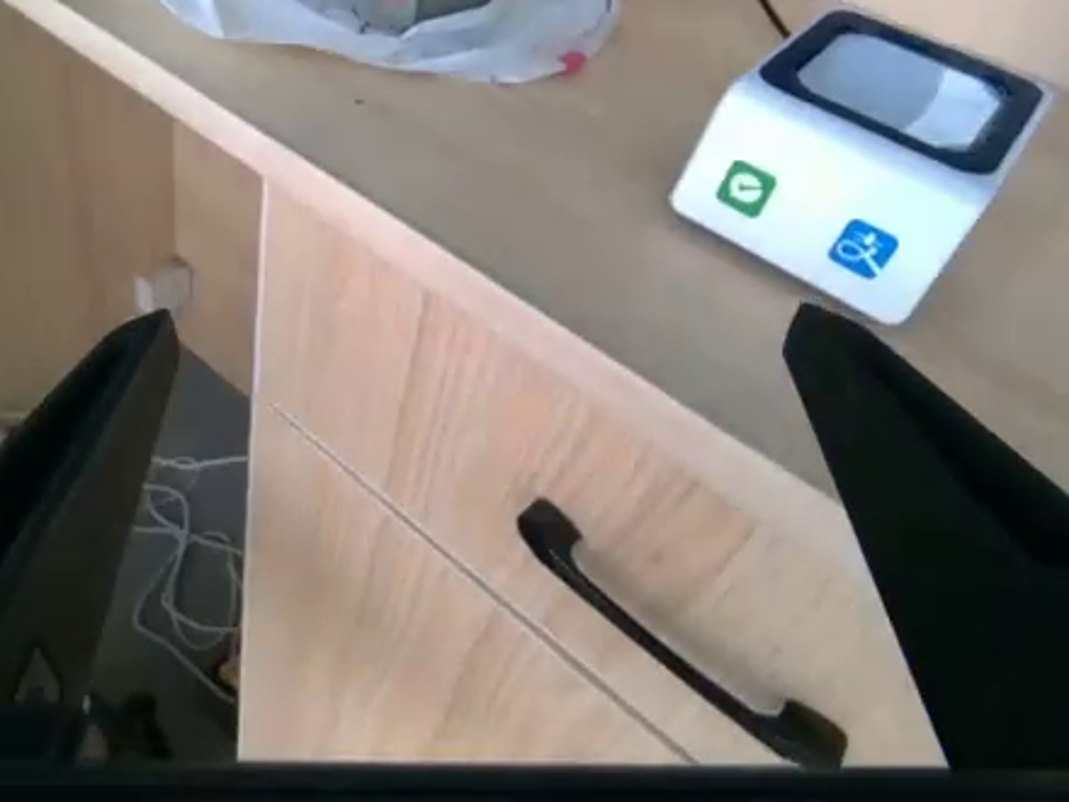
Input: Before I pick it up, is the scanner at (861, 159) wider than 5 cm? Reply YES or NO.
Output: YES
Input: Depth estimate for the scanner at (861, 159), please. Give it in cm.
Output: About 27.2 cm
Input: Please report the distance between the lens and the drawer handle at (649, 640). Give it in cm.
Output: About 30.1 cm
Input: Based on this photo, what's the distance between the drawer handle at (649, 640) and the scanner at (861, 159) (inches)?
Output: About 7.4 in
